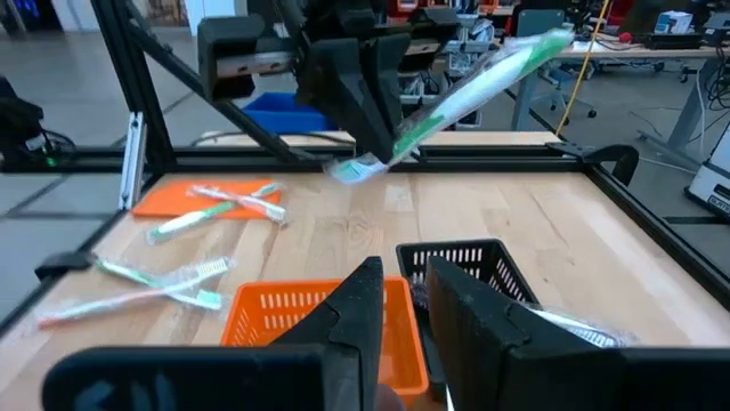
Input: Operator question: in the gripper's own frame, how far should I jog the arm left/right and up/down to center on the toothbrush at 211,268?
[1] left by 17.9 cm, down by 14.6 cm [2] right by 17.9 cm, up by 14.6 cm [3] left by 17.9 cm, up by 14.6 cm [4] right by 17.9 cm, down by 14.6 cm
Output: [1]
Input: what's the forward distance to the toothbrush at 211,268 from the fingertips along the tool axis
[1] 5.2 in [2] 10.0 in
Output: [2]
